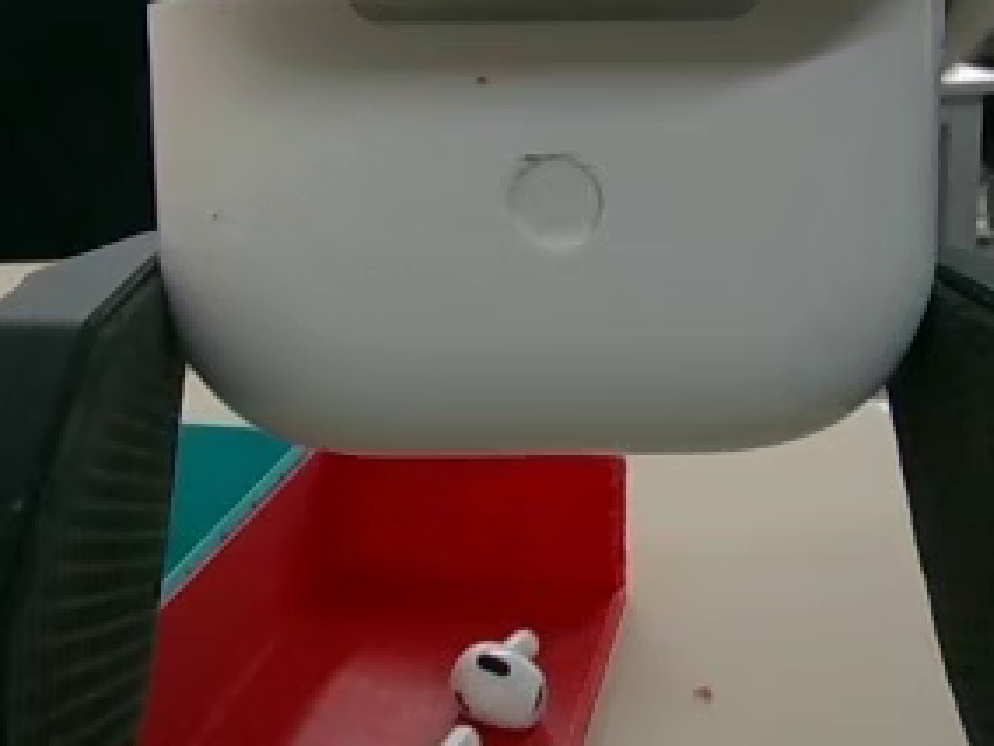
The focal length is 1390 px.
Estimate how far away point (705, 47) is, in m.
0.083
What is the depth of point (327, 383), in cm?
8.9
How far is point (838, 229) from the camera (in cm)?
8.3
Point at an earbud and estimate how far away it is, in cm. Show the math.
Position in the image: (498, 688)
Edge pixels: (491, 640), (506, 727)
Span in the image = √((506 - 491)² + (727 - 640)²) = 88 px
Physical span ≈ 1.8 cm
Distance = focal length · physical span / span in the image = 1390 · 1.8 / 88 = 28.4 cm
